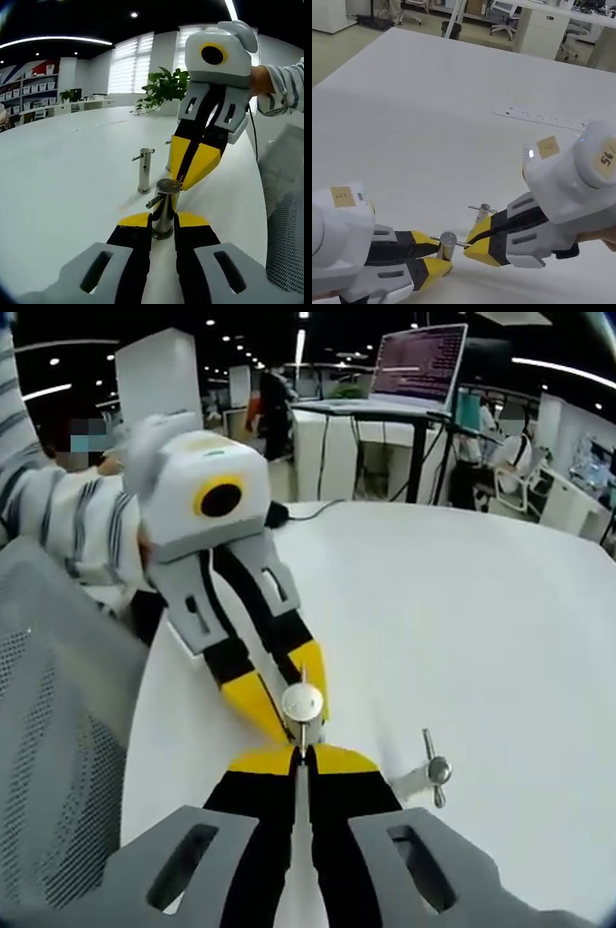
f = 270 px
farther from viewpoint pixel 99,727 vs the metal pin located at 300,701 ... Pixel 99,727
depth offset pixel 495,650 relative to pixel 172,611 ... 0.079 metres
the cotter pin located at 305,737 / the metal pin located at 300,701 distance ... 0.018 metres
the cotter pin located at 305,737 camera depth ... 0.119 metres
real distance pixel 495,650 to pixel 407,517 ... 0.257 metres
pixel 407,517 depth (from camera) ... 0.391 metres
